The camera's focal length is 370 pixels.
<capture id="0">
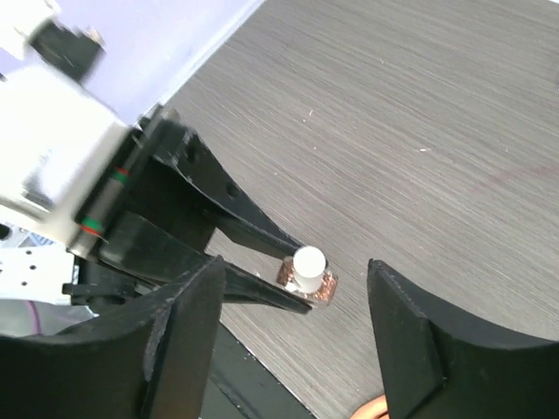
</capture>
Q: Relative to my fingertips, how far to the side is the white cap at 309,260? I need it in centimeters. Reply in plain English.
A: To be in line with the white cap at 309,260, the fingertips should slide 0.7 cm to the right.
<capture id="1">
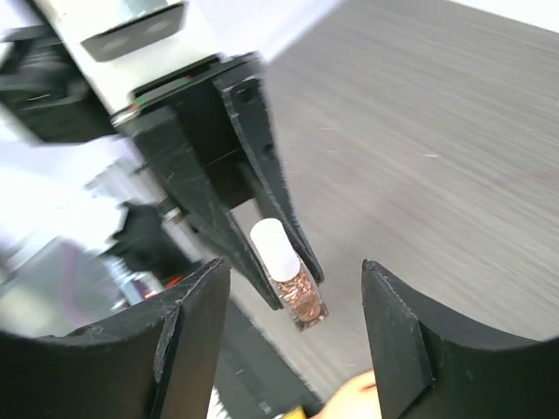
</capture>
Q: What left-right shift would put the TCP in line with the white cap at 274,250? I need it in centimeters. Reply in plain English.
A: The TCP must translate sideways to align with the white cap at 274,250, by 0.9 cm to the left.
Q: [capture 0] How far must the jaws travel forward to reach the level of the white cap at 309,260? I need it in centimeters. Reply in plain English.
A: For the fingertips to be even with the white cap at 309,260, the arm must advance 1.7 cm.
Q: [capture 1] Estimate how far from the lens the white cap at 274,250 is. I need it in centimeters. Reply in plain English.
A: Measured from the camera, the white cap at 274,250 is 16.3 cm away.
